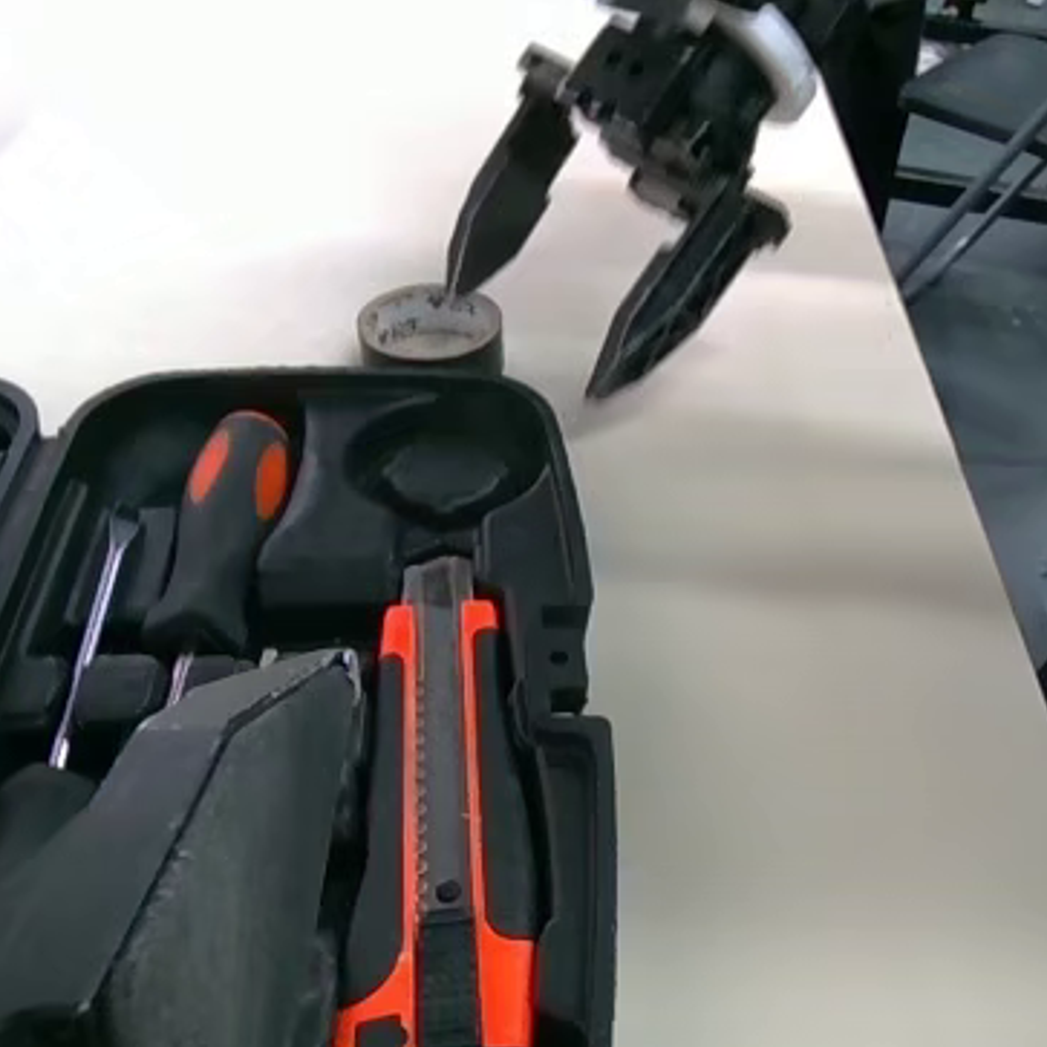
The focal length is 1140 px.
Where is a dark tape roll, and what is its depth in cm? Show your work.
Position in the image: (416, 327)
Edges: (358, 322), (499, 332)
Size in pixels = sqrt((499 - 358)**2 + (332 - 322)**2) = 141 px
True size ~ 4.9 cm
Depth = focal length * true size / size in pixels = 1140 * 4.9 / 141 = 39.6 cm
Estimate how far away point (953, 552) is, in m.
0.357
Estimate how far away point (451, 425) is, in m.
0.343
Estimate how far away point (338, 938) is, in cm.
22.9
